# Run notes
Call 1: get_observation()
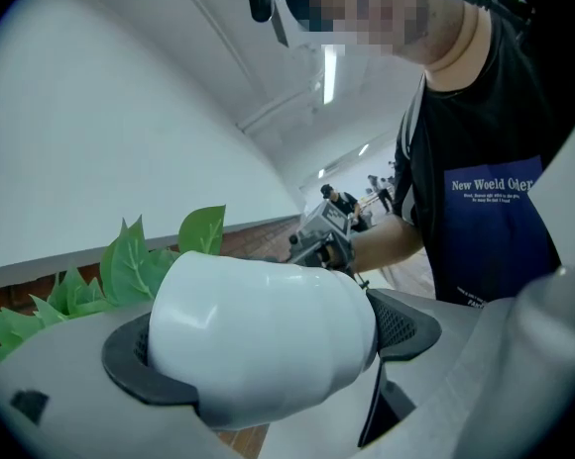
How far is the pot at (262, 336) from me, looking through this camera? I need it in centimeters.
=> 6.4 cm
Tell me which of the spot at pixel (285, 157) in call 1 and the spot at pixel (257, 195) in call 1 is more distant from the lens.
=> the spot at pixel (285, 157) in call 1
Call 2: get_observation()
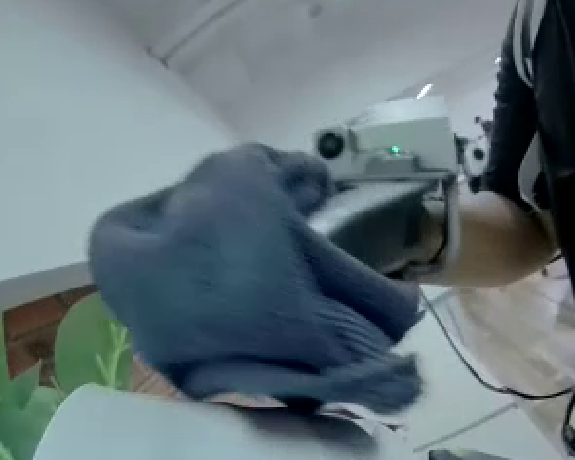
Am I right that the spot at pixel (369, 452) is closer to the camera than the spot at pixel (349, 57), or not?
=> yep
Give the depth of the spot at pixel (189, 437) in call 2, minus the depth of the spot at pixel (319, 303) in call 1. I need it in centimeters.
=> -3.1 cm
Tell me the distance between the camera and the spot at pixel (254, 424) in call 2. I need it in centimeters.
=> 5.6 cm
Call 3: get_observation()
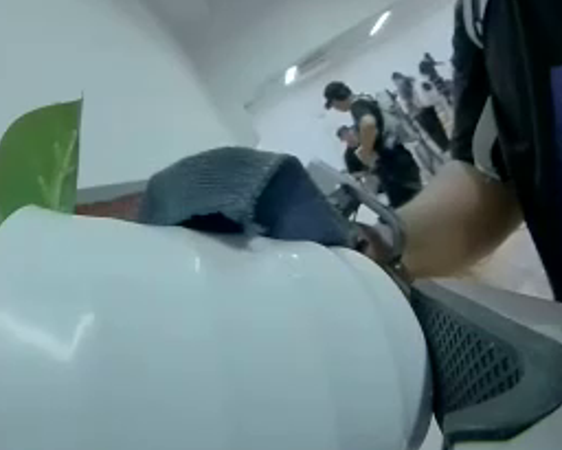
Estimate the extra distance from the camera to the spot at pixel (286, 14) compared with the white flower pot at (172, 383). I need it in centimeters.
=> 298.1 cm
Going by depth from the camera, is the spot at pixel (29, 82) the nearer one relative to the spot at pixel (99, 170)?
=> yep
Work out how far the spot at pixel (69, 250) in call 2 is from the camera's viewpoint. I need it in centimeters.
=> 33.0 cm
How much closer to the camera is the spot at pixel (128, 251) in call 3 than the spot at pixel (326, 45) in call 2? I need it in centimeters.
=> 308.7 cm
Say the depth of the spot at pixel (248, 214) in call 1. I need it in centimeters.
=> 77.5 cm
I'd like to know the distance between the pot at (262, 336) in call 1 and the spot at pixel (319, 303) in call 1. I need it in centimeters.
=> 3.6 cm
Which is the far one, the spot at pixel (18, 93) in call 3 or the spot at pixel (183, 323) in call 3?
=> the spot at pixel (18, 93) in call 3
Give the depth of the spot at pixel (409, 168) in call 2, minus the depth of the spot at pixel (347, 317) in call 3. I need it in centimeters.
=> 9.0 cm
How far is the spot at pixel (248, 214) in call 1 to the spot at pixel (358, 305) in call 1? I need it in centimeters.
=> 74.4 cm
